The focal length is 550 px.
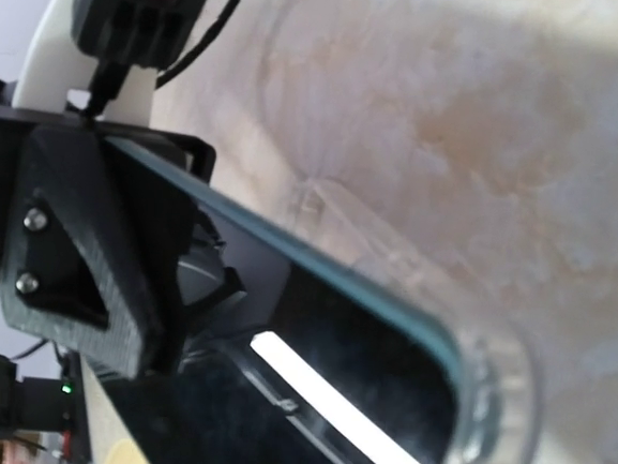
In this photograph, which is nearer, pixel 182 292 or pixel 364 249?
pixel 182 292

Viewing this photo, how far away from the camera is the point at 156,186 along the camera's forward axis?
12.7 centimetres

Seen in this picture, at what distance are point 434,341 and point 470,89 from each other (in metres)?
0.108

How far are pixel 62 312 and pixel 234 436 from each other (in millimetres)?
78

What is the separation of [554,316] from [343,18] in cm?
15.4

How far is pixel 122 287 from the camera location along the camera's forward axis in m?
0.122

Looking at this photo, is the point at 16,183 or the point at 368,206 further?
the point at 368,206

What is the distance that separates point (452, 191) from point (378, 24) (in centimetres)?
8.1

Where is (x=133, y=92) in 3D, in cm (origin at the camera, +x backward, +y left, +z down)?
(-18.3, 6.1, -4.9)

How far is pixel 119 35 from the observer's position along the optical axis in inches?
5.90

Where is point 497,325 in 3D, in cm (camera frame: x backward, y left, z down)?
(-13.1, -4.7, 2.3)

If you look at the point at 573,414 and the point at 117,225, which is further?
the point at 117,225

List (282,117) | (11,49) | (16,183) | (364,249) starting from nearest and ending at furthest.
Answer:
1. (16,183)
2. (364,249)
3. (282,117)
4. (11,49)

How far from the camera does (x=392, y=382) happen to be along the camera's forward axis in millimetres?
68

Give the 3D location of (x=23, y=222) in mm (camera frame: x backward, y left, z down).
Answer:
(-150, 84, -3)

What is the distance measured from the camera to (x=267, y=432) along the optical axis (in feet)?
0.284

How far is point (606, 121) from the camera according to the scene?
11.3cm

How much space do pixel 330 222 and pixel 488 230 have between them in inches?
2.91

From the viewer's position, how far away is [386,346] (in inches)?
2.72

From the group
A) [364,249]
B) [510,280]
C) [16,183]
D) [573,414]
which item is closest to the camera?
[573,414]

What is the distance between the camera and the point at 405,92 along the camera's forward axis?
0.177m

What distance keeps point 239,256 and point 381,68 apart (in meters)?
0.119

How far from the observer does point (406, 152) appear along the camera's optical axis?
0.172 m
